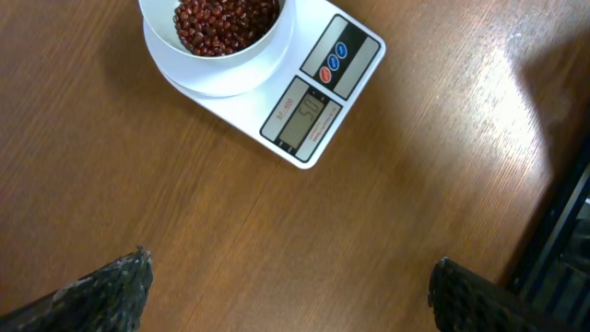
(1) Compute the depth of the spot at pixel (315, 122) in camera coordinates.
Solution: 0.293 meters
(2) At what distance from the camera does the spot at pixel (540, 90) appear?
Solution: 0.305 meters
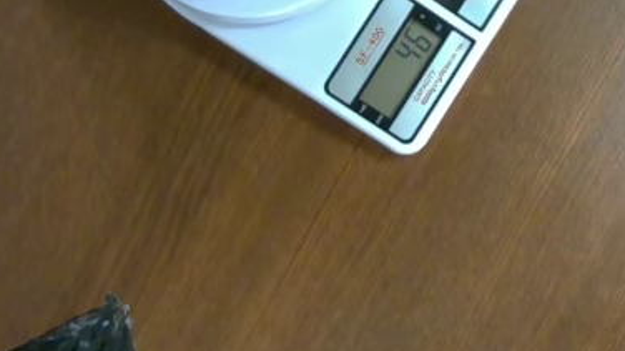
(3) Compute the depth of the spot at pixel (280, 348) in camera coordinates.
Solution: 0.313 meters
(4) At what distance from the camera does the spot at pixel (113, 35) appear?
Solution: 0.332 meters
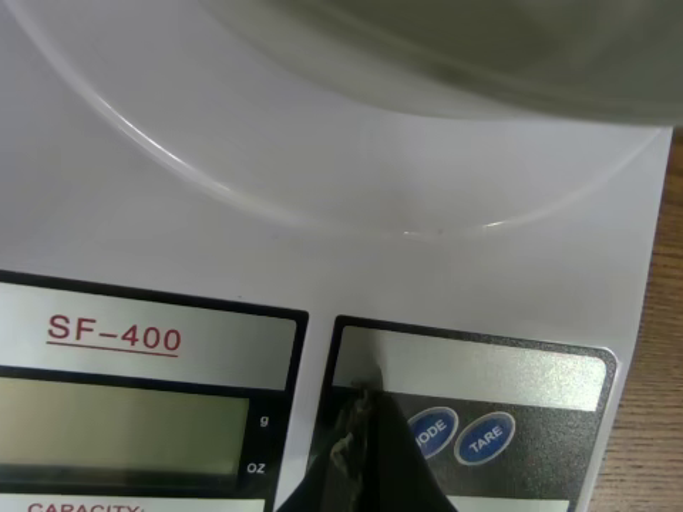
(5) Compute the depth of the spot at pixel (252, 332) in camera coordinates.
Solution: 0.093 meters
(6) At what distance from the camera does the spot at pixel (373, 454) appear?
Solution: 0.069 meters
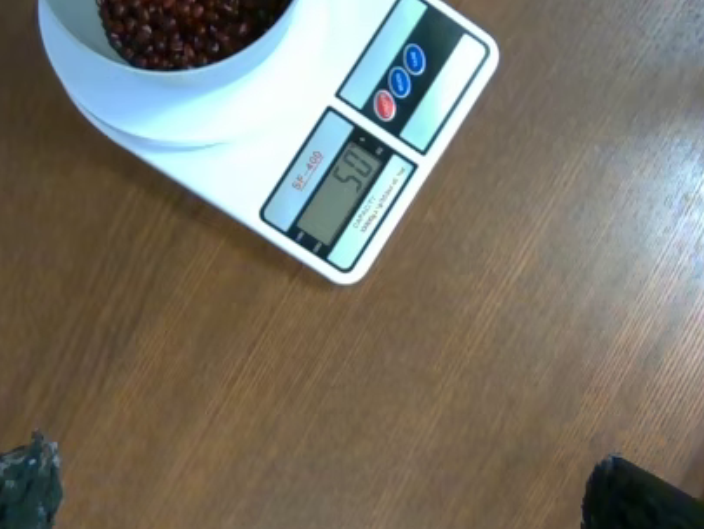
(7) Compute the depth of the spot at pixel (214, 94) in camera coordinates.
Solution: 0.273 meters
(8) At what distance from the camera does the spot at pixel (232, 213) appear?
Solution: 0.286 meters
